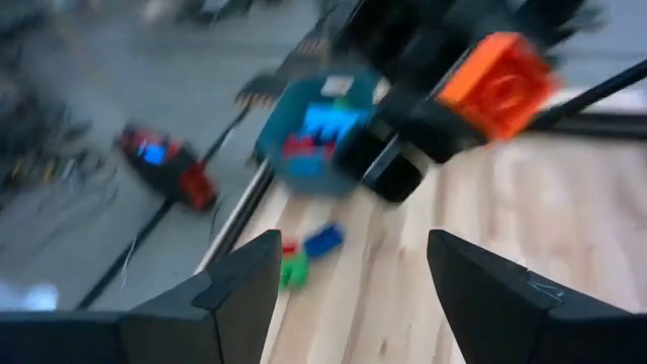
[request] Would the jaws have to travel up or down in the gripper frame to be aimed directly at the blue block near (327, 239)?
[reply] Down.
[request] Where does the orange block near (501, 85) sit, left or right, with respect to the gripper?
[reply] Right.
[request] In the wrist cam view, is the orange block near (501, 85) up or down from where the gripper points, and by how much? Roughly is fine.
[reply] 5 centimeters up.
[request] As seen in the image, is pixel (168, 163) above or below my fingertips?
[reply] Above.
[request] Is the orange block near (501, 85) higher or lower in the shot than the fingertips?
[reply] Higher.
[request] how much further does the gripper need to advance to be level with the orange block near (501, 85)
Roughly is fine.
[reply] Approx. 4 centimeters.
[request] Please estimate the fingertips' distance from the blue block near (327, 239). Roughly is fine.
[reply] Approx. 43 centimeters.
